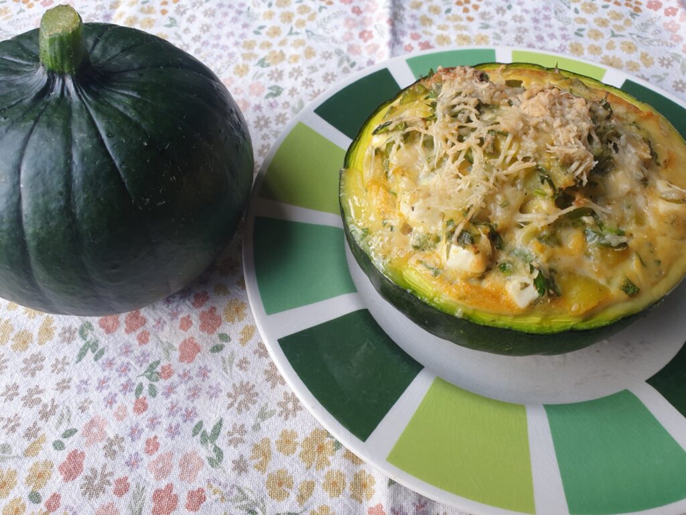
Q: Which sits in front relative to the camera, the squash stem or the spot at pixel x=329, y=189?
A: the squash stem
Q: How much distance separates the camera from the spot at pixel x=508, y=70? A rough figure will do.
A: approximately 403 millimeters
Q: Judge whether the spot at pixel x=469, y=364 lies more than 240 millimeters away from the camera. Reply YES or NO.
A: YES
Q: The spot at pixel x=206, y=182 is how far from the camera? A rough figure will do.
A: approximately 366 millimeters
